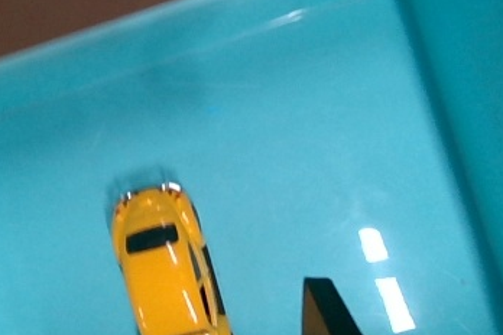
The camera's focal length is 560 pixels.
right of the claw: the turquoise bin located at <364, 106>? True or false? True.
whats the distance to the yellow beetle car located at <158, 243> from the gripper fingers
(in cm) 11.6cm.
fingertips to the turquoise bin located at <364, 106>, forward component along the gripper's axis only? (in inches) 5.5in.
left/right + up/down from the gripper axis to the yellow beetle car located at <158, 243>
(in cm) Right 0.1cm, down 3.2cm.
